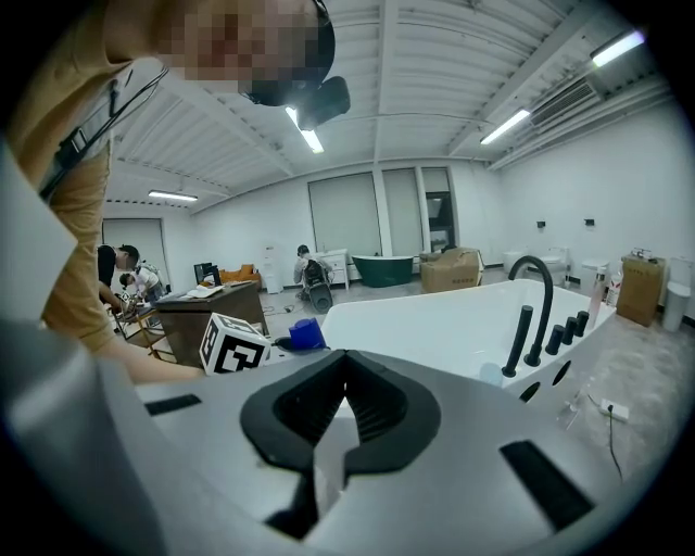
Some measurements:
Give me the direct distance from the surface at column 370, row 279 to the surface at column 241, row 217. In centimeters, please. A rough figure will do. Approx. 372 centimeters.
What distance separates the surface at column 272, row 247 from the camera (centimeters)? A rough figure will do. Approx. 370 centimeters.
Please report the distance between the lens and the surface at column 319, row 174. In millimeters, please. Approx. 3452 millimeters.
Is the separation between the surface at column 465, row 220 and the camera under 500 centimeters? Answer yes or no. Yes.
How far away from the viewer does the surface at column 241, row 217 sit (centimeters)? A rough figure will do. Approx. 386 centimeters.
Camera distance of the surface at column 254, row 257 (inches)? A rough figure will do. Approx. 159 inches.
